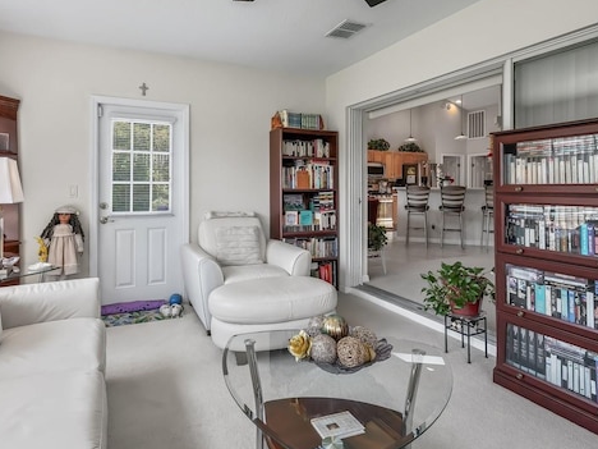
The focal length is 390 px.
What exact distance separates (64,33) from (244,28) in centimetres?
158

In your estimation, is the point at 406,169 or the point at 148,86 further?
the point at 406,169

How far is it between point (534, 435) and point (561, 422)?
8.7 inches

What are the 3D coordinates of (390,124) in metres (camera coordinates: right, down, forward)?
(2.17, -2.39, 8.98)

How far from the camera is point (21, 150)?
3299 mm

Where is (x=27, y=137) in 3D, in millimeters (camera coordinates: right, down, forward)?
(-2370, -766, 3309)

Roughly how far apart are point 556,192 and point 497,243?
48cm

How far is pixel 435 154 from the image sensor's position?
8822mm

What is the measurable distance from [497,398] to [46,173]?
151 inches

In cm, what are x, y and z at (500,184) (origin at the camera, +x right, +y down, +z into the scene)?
(124, -25, 236)

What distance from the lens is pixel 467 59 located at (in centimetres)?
276

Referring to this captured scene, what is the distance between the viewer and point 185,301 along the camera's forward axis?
156 inches

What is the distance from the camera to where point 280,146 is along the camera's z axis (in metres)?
4.00

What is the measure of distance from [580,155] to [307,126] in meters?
2.76

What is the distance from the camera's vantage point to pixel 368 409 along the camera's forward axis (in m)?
1.53

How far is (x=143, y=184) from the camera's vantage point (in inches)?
152

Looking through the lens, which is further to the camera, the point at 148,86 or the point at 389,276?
the point at 389,276

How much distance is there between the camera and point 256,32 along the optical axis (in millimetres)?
3177

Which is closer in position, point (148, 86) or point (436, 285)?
point (436, 285)

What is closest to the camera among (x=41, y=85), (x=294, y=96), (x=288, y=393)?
(x=288, y=393)

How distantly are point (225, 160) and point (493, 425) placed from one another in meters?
3.21

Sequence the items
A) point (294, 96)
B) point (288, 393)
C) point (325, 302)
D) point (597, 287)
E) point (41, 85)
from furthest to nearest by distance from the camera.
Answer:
point (294, 96)
point (41, 85)
point (325, 302)
point (597, 287)
point (288, 393)

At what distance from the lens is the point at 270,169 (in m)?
4.30
